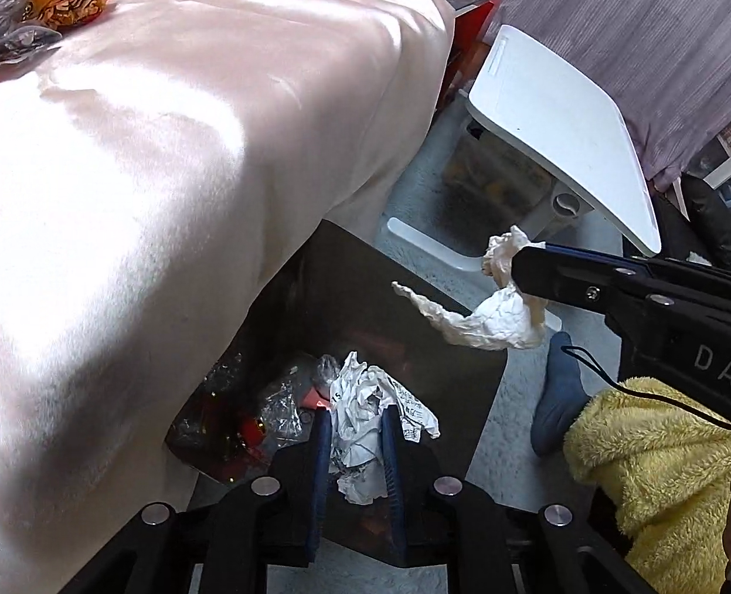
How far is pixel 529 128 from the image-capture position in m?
0.372

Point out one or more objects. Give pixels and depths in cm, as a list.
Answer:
- open dark trash bin [370, 277]: 28.0 cm
- crumpled printed paper [370, 411]: 11.1 cm

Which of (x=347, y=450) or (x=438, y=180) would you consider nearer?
(x=347, y=450)

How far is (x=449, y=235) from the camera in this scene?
597 millimetres

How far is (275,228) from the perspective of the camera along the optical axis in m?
0.124

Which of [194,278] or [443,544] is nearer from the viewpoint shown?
[443,544]

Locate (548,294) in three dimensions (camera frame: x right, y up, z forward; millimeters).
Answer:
(65, 2, 116)

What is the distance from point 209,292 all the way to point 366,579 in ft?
1.412

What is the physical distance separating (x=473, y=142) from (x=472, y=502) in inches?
23.77

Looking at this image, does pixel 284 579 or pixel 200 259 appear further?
pixel 284 579

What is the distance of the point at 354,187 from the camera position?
215mm

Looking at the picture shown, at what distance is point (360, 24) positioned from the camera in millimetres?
127

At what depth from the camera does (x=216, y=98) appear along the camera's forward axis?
87mm

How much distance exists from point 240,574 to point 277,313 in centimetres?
33.8

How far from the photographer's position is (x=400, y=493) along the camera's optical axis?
2.90 inches

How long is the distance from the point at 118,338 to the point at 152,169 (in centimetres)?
4.1

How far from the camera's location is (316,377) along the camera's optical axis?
416 mm

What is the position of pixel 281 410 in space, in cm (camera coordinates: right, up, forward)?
(-9.4, -12.7, 38.4)
